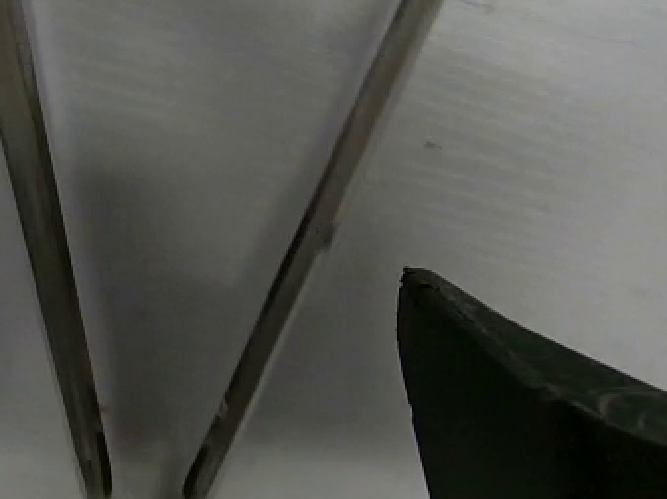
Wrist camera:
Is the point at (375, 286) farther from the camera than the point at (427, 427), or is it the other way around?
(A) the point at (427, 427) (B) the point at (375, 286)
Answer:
B
